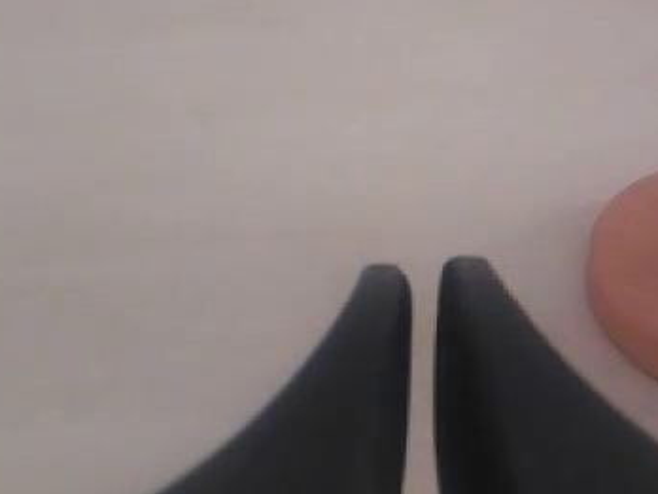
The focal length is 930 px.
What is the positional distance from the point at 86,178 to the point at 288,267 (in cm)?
12.7

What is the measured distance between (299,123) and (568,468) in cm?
43.2

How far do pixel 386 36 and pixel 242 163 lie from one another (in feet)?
0.49

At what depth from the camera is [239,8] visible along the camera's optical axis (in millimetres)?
609

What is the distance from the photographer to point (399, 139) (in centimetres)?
47.5

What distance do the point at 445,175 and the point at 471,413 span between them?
367 mm

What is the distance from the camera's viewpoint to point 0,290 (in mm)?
414

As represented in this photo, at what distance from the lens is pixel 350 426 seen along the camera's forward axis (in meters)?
0.08

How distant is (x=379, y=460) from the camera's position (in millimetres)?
75

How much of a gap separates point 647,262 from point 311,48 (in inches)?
10.72

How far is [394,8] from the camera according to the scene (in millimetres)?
592

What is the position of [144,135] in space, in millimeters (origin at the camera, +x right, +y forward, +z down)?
(-96, 498, -59)

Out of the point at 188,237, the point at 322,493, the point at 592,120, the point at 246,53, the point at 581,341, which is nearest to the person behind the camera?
the point at 322,493

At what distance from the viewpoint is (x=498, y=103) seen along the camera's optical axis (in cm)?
49.4

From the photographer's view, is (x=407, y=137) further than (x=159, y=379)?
Yes

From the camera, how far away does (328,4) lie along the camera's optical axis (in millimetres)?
601

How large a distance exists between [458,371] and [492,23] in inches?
19.75

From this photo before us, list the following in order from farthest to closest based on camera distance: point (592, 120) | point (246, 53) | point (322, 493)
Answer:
point (246, 53)
point (592, 120)
point (322, 493)

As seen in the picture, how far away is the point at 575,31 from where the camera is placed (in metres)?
0.55

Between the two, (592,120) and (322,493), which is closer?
(322,493)

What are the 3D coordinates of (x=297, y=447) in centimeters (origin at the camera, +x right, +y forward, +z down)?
(-0.2, 7.6, 1.5)

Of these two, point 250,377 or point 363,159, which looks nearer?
point 250,377

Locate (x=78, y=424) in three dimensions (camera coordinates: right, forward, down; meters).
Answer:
(-0.087, 0.354, 0.061)
